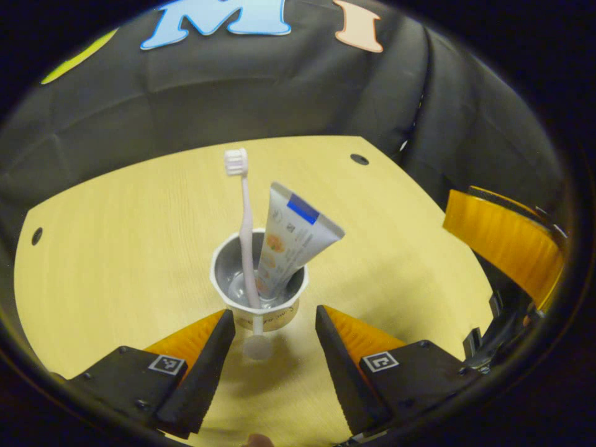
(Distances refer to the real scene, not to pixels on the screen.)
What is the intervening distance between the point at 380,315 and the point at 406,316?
60mm

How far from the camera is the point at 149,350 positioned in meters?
0.059

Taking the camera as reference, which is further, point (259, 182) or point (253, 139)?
point (253, 139)

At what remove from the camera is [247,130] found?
1.576ft

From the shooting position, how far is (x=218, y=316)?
12.1 centimetres

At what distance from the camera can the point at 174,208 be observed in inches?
11.94

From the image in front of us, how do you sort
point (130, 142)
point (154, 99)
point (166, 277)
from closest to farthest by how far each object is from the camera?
point (166, 277), point (154, 99), point (130, 142)

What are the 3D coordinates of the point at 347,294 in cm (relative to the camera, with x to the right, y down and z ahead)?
(7.7, 11.8, 27.3)

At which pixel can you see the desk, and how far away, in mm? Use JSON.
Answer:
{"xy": [118, 248], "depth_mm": 228}

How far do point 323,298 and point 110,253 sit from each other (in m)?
0.357

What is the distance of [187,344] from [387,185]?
526 millimetres

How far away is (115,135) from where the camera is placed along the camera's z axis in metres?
0.294

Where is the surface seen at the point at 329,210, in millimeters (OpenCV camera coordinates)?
(60, -29, 373)

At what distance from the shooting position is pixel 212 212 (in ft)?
1.037

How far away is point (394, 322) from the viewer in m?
0.255

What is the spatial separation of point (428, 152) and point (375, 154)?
260mm

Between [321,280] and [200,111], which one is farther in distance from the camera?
[200,111]

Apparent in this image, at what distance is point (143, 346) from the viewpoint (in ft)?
0.495
